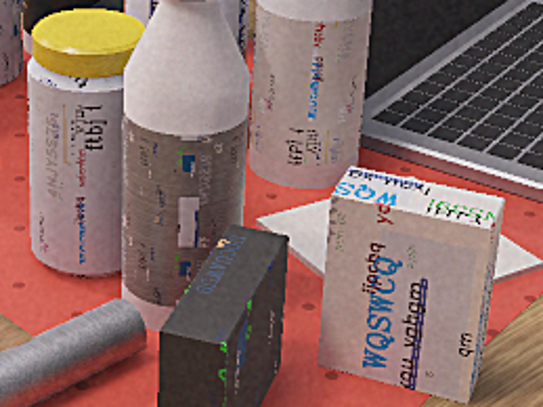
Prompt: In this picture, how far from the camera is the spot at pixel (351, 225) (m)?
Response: 0.609 meters

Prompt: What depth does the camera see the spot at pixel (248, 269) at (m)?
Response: 0.585 meters

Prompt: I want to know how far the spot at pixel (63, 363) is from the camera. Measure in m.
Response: 0.604 meters

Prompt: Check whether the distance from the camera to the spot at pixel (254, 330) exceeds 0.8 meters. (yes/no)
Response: no

